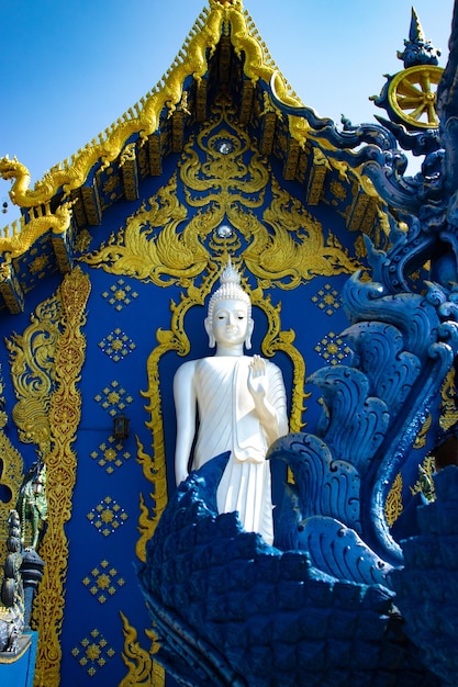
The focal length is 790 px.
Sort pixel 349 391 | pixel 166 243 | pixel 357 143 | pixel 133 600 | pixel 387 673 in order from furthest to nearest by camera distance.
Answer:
pixel 166 243 → pixel 133 600 → pixel 357 143 → pixel 349 391 → pixel 387 673

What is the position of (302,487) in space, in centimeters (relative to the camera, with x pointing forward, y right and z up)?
(131, 12, -24)

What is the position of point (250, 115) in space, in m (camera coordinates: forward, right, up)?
(5.84, 0.16, 1.67)

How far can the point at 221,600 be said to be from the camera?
3.57 feet

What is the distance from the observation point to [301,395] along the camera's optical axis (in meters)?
4.91

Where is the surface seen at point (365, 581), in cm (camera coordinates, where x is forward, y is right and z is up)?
(118, 20, -35)

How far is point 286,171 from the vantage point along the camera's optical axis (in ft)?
18.5

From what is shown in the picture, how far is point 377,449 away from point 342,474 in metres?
0.08

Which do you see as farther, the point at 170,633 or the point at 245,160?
the point at 245,160

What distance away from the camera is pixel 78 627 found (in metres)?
4.25

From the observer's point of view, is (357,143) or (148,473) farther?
(148,473)

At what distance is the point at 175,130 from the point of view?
565cm

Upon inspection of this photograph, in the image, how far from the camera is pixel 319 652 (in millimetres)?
1044

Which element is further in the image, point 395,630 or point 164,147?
point 164,147

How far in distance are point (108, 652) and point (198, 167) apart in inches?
132

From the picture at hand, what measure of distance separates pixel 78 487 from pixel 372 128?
3097mm

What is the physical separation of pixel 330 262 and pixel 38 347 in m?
2.02

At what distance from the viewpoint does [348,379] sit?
1.35 m

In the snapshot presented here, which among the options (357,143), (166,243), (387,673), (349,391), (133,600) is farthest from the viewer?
(166,243)

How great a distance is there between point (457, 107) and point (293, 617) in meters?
1.04

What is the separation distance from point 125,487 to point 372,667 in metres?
3.71

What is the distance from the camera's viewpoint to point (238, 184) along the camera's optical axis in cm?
573

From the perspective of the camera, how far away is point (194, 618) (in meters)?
1.11
